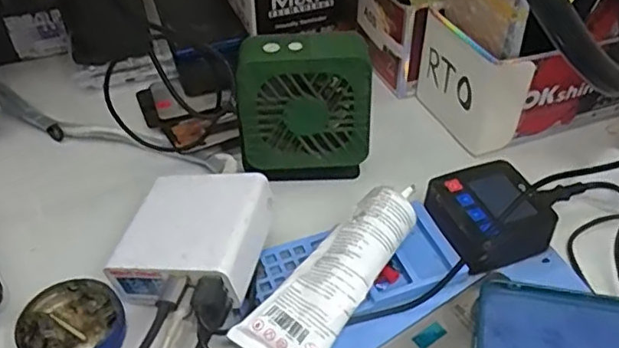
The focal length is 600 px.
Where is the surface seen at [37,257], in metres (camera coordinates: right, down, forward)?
(-0.193, 0.059, 0.425)

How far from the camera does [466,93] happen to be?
491mm

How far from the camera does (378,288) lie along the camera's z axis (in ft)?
1.283

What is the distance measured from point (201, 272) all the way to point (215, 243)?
2.2 centimetres

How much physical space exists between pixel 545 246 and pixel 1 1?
514 millimetres

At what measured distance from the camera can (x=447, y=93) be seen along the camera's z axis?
51.0 cm

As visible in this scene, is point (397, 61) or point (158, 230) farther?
point (397, 61)

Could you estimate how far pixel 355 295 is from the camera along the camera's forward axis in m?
0.355

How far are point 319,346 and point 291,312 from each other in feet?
0.081

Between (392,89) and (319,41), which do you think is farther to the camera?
(392,89)

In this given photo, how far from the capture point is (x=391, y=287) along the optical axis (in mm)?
390

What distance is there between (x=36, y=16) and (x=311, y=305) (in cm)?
40.6

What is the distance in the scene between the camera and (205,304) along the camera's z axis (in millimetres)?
339

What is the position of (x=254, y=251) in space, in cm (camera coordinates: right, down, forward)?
(-3.5, 5.0, 38.5)

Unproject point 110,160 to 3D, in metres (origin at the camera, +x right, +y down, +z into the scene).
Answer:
(-0.163, -0.011, 0.492)

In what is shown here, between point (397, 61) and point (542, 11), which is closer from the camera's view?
point (542, 11)

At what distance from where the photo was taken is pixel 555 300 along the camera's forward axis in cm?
37.9

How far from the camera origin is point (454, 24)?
0.483 metres

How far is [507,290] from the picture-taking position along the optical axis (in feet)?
1.259

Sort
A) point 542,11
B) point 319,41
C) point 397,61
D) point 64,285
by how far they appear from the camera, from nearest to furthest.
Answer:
point 542,11
point 64,285
point 319,41
point 397,61

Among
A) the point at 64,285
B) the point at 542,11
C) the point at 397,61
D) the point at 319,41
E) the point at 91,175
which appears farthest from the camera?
the point at 397,61

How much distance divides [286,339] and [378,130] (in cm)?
28.0

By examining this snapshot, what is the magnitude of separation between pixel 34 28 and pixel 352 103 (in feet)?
1.106
